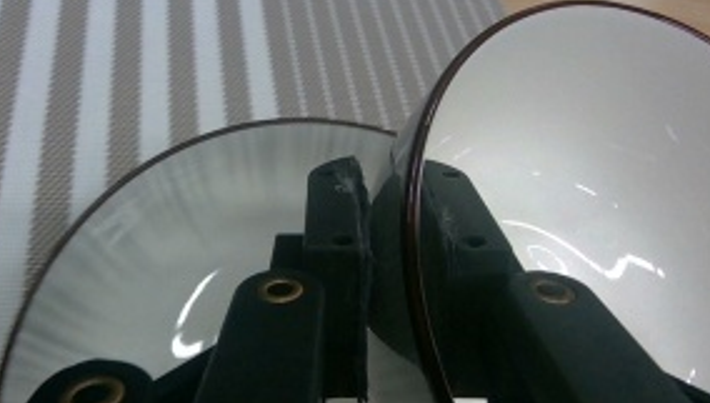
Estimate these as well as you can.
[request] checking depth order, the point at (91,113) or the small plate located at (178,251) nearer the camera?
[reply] The small plate located at (178,251)
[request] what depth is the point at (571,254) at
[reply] Approx. 0.191 meters
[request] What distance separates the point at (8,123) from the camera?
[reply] Approx. 0.193 meters
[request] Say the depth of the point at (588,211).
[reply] Approx. 0.191 meters
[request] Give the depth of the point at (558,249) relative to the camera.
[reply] Approx. 0.191 meters
